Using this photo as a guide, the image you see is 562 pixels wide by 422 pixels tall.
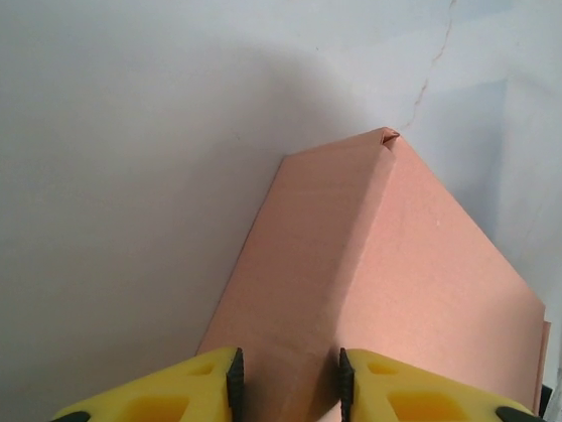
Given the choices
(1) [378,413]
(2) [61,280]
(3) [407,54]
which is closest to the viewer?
(1) [378,413]

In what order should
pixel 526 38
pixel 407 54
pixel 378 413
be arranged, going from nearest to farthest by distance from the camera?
pixel 378 413 < pixel 407 54 < pixel 526 38

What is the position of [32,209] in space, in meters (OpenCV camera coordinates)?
(-0.050, 0.000, 0.080)

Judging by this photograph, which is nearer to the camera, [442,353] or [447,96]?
[442,353]

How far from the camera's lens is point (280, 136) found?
128 millimetres

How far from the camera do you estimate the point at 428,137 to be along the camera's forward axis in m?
0.21

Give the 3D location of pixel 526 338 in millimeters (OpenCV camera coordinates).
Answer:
(123, 64, 193)

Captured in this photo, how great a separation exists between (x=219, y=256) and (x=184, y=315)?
0.062 ft

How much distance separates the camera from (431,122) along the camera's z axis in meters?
0.21

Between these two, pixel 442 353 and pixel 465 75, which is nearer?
pixel 442 353

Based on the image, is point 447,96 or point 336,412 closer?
point 336,412

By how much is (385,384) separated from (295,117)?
0.09m

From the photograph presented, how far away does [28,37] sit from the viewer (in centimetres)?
7.7

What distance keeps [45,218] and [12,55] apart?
31mm

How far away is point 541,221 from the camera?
42.2 centimetres

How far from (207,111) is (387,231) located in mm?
57

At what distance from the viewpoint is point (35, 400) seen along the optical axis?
0.08 meters

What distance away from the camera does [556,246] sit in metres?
0.51

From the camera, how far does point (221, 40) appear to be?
0.357 ft

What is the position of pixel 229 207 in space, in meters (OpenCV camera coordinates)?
(-0.015, -0.001, 0.116)

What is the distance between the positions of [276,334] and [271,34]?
88 mm

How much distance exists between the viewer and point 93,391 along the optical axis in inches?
3.59

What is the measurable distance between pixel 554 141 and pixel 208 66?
46.1 centimetres
